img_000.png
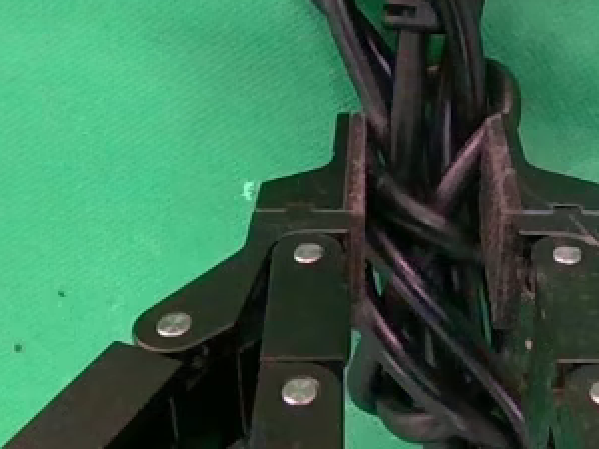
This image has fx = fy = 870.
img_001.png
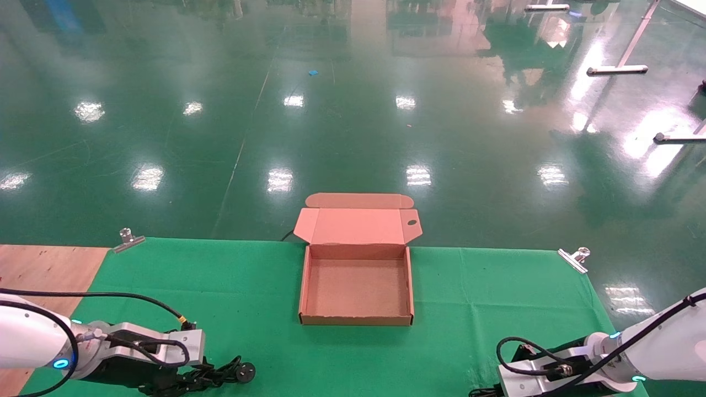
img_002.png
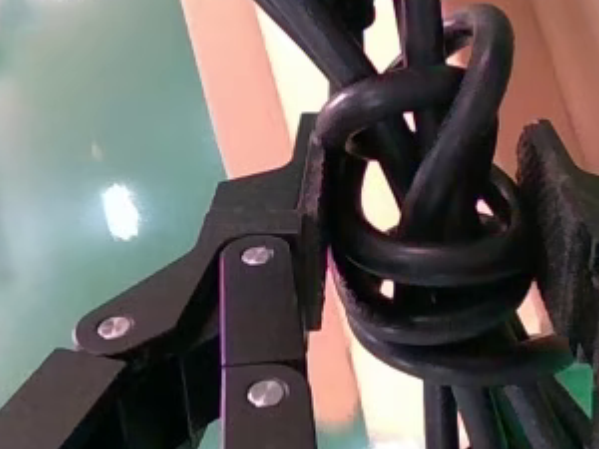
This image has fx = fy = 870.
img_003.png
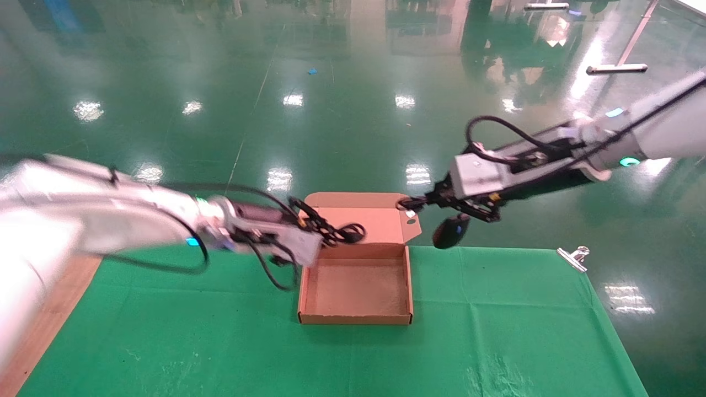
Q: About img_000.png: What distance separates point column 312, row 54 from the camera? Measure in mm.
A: 188 mm.
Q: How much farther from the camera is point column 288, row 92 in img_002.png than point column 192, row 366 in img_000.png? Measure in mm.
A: 365 mm.
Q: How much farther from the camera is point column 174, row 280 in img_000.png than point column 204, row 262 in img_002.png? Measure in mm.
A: 76 mm.
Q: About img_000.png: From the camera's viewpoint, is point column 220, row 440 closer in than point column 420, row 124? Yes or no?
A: Yes.
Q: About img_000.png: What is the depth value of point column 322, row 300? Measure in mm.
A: 112 mm.
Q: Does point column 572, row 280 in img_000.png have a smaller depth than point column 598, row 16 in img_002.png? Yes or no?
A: Yes.
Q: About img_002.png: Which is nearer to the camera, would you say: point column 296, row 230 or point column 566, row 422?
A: Point column 296, row 230.
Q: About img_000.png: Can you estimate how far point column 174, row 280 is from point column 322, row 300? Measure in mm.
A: 97 mm.
